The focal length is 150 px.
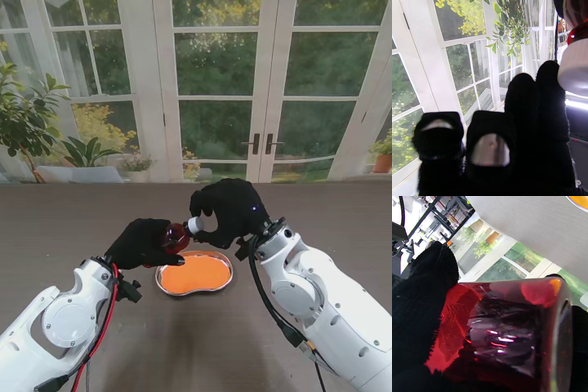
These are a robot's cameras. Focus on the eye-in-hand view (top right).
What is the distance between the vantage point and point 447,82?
54.0cm

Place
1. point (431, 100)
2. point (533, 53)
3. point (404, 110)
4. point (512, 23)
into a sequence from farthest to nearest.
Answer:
point (533, 53)
point (512, 23)
point (431, 100)
point (404, 110)

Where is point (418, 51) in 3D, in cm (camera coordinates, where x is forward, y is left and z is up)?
(44.0, 20.2, 13.1)

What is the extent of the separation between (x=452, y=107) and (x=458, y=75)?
127 mm

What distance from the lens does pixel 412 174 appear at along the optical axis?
537mm

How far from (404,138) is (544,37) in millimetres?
1045

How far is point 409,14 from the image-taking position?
401mm

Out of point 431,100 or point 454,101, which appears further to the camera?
point 454,101

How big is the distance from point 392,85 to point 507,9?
1.863 feet

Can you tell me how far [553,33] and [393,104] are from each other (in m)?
1.193

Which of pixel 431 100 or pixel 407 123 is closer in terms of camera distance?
pixel 407 123

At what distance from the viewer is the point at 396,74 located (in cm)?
41.6

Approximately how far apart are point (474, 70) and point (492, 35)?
0.547 feet

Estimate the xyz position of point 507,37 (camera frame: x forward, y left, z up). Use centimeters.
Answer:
(72.1, -8.8, 29.6)

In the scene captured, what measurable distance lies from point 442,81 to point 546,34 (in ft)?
2.977

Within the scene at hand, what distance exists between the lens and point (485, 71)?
0.680 meters

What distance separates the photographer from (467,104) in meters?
0.653

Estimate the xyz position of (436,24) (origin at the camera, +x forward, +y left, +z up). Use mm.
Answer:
(456, 158, 217)

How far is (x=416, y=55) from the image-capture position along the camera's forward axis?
17.30 inches

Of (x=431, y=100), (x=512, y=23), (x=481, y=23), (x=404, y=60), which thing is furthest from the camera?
(x=512, y=23)

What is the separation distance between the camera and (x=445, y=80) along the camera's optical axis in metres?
0.532

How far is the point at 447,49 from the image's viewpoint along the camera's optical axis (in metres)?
0.506

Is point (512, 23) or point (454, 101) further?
point (512, 23)
